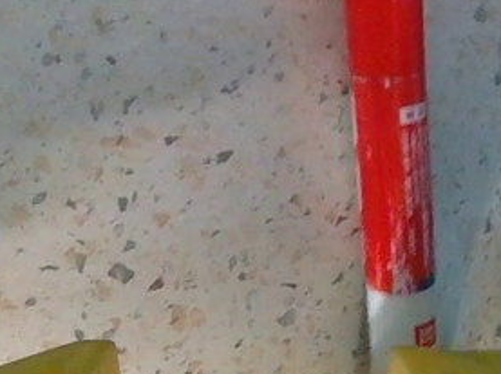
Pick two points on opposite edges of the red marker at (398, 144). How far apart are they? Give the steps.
True size ~ 1.4 cm
Edges: (357, 146), (430, 144)
Size in pixels = sqrt((430 - 357)**2 + (146 - 144)**2) = 73 px
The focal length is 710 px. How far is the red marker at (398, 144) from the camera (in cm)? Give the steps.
Distance from the camera = focal length * true size / size in pixels = 710 * 1.4 / 73 = 13.6 cm
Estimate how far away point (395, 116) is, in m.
0.135
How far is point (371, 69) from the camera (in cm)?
13.5
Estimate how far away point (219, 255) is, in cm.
13.6
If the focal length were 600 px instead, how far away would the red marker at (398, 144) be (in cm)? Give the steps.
Distance from the camera = focal length * true size / size in pixels = 600 * 1.4 / 73 = 11.5 cm
